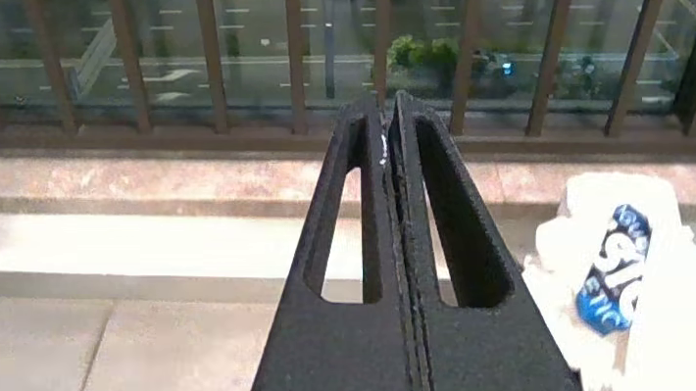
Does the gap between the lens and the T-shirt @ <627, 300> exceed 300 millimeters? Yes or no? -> Yes
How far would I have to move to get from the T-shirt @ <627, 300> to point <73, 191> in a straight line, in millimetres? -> 821 millimeters
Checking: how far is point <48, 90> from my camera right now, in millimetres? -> 1023 millimeters
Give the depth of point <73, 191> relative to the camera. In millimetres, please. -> 1019 millimeters
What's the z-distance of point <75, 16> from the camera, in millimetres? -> 926 millimeters
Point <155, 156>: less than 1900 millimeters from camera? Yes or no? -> Yes
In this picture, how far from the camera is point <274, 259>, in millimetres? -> 1135 millimeters
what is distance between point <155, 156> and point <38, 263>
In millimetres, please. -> 318 millimeters
